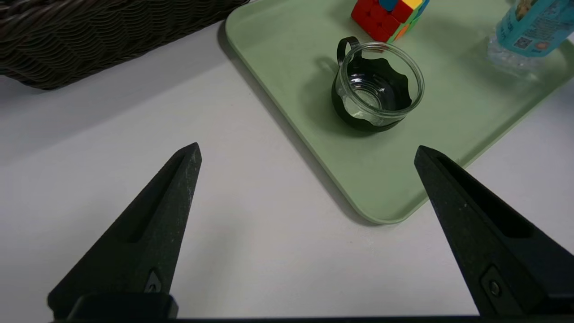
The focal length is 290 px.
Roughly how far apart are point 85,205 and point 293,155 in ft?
0.574

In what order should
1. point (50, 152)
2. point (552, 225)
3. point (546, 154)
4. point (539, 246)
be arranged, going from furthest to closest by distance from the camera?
point (546, 154)
point (552, 225)
point (50, 152)
point (539, 246)

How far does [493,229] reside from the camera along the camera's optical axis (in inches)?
3.05

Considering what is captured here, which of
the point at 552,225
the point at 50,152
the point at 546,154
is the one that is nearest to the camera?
the point at 50,152

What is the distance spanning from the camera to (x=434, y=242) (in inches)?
10.16

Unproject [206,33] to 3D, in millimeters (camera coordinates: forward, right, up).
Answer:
(302, -84, 137)

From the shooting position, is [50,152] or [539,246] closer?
[539,246]

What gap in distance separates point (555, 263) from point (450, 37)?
362mm

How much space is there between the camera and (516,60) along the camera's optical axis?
0.337 meters

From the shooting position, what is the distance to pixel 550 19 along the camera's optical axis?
0.276 m

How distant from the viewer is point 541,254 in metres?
0.070

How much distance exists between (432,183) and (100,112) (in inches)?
10.61

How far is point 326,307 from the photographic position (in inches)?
8.90

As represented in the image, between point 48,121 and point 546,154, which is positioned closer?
point 48,121

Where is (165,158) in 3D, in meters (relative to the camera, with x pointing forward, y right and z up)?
(0.249, -0.105, 0.005)

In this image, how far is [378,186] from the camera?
0.267m

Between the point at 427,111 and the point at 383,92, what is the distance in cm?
6.2

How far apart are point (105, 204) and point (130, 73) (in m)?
0.126

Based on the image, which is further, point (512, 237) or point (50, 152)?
point (50, 152)

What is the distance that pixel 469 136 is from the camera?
30.3 centimetres

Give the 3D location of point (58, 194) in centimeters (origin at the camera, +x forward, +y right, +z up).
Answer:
(22.6, -18.0, -2.4)

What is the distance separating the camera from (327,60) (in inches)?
12.21

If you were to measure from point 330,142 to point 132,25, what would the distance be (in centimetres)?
19.5
